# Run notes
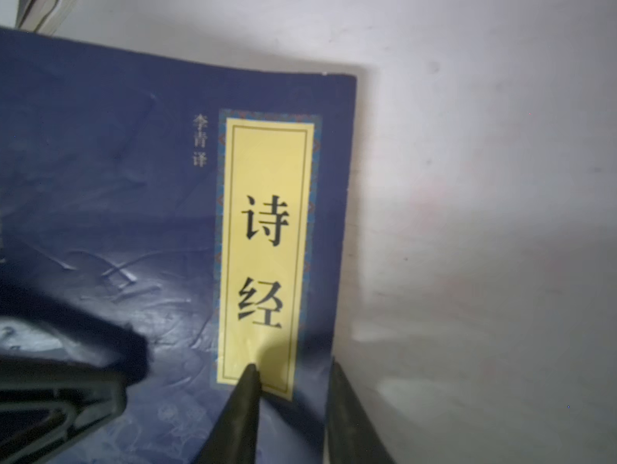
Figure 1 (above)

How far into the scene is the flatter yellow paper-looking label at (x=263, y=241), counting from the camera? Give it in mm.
89 mm
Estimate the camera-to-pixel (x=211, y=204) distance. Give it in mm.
88 mm
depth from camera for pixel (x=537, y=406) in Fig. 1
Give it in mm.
72 mm
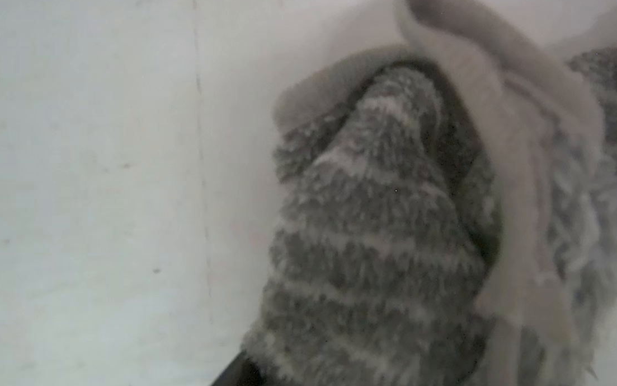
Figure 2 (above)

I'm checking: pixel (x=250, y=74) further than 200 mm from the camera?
no
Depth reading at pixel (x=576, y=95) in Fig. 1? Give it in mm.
66 mm
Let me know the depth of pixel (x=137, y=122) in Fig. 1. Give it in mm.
83 mm
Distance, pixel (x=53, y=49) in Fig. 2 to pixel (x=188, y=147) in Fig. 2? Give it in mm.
35 mm
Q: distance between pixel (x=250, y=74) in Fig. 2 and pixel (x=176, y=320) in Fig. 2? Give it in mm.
56 mm
